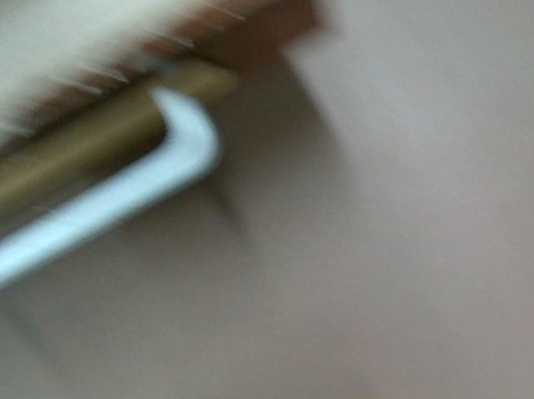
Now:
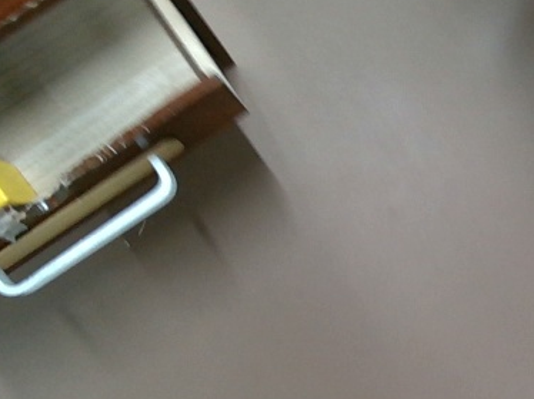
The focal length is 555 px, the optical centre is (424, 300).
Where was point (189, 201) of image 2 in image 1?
[211, 165]
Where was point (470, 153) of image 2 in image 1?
out of view
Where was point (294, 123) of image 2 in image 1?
[376, 60]
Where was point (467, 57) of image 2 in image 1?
out of view
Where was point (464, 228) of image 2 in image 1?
out of view
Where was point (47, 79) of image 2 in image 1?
out of view
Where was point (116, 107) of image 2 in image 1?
[114, 2]
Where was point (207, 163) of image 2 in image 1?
[242, 109]
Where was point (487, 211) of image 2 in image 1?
out of view
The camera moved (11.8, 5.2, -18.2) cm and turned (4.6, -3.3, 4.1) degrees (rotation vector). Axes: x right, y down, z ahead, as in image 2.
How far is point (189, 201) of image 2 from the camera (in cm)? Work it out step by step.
Same point in image 1: (211, 165)
Lens distortion: small
With the camera's turn undone = (211, 165) rotated by (-4.6, 3.3, -4.1) degrees = (243, 227)
Disparity in x = 243 - 189 = 54 px
Pixels from centre = 243 - 424 = -181 px
Depth = (focal length * move right - pixels from centre * move ahead) / disparity = (555 * 11.8 - (-181) * (-18.2)) / 54 = (6549 - 3294.2) / 54 = 3254.8 / 54 = 60.3 cm
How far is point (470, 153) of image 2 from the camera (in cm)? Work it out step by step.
Same point in image 1: out of view, so can't triangulate
Depth ≈ 60.3 cm
